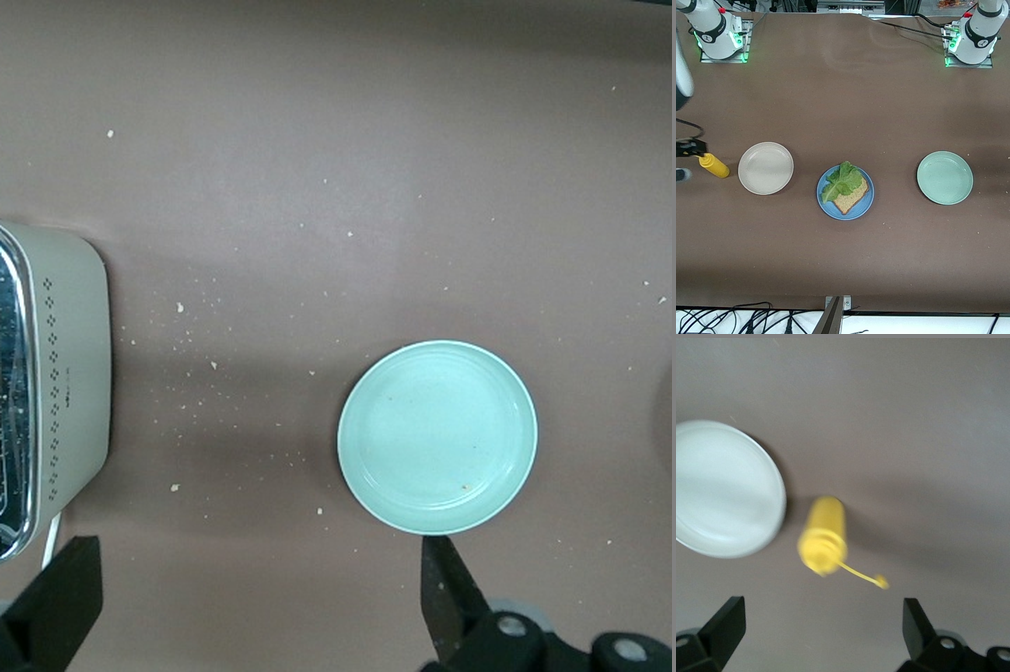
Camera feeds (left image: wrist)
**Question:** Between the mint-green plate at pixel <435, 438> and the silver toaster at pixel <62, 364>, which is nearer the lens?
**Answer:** The silver toaster.

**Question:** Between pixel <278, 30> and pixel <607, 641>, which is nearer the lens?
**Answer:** Pixel <607, 641>.

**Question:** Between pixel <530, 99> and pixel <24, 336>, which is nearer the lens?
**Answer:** Pixel <24, 336>.

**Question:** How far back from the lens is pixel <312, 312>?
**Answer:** Around 53.9 centimeters.

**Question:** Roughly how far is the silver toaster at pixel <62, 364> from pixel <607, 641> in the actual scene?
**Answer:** Around 38.9 centimeters.

